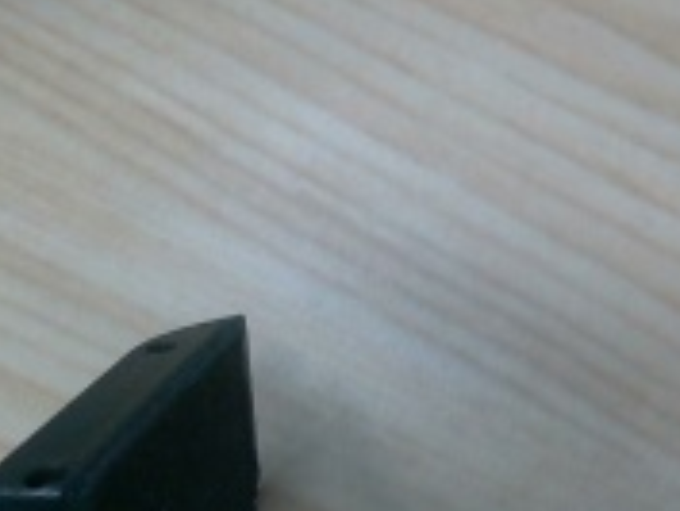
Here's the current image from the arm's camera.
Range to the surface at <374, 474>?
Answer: 10.5 cm
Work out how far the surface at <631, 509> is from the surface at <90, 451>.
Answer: 6.5 cm
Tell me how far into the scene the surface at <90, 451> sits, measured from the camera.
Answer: 6.8 cm
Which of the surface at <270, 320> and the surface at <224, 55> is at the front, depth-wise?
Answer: the surface at <270, 320>
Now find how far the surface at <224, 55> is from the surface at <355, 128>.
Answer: 2.7 cm
